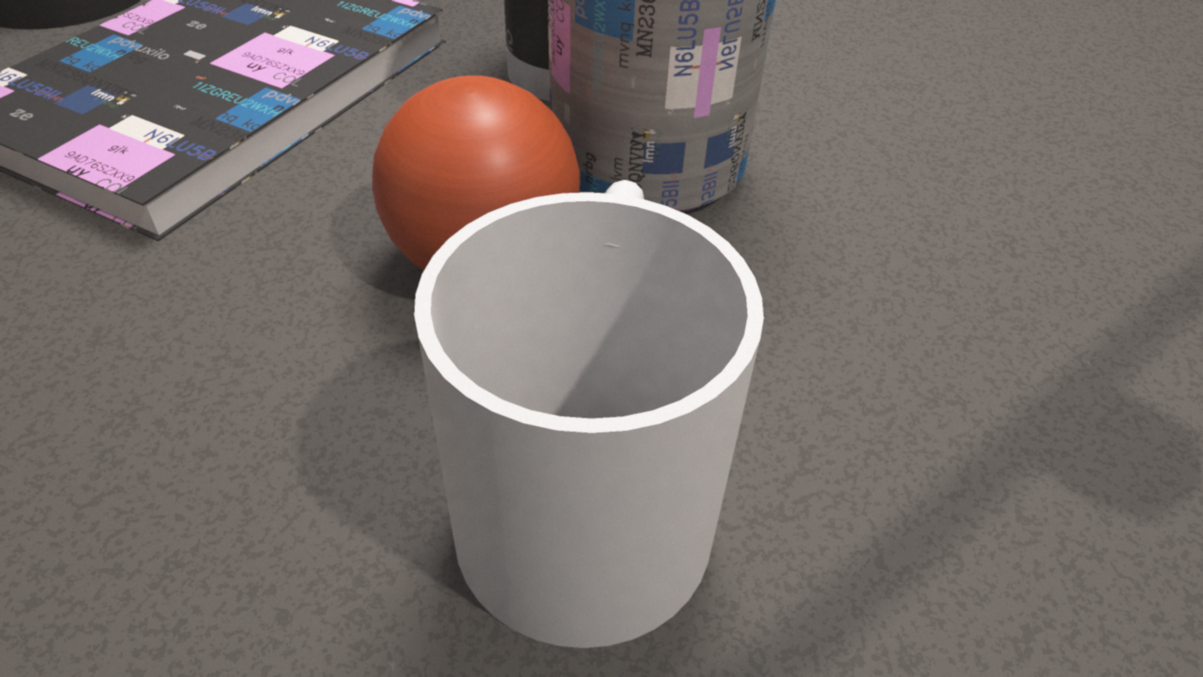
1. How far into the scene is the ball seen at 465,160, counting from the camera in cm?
24.7 cm
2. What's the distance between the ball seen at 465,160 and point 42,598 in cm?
15.5 cm
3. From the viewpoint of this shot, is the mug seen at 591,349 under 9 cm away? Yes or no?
no
